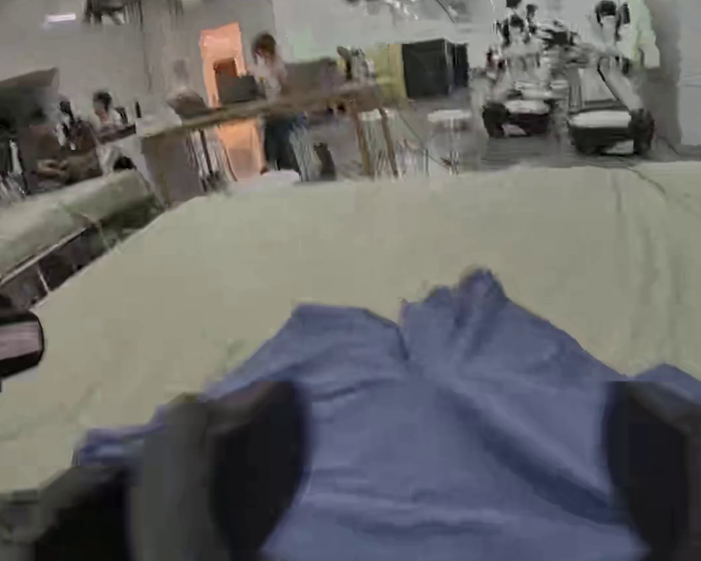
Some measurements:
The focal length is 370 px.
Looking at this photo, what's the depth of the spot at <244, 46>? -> 618.9 centimeters.
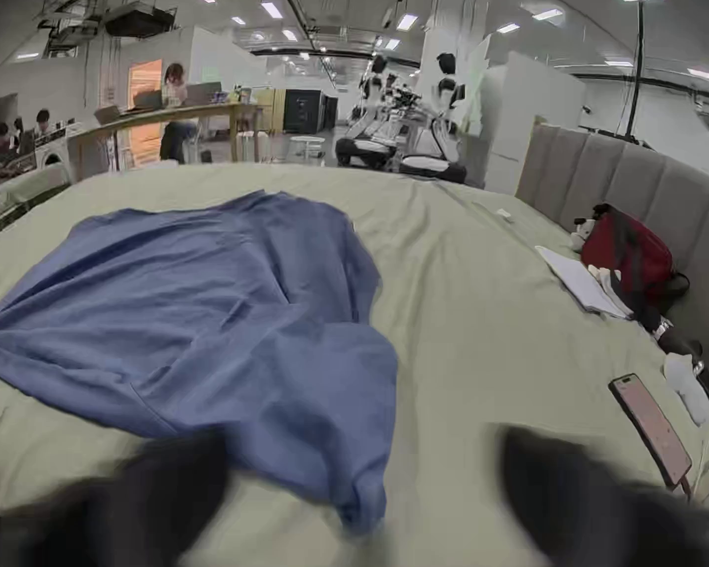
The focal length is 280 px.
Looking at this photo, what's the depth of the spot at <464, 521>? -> 13.4 centimeters.
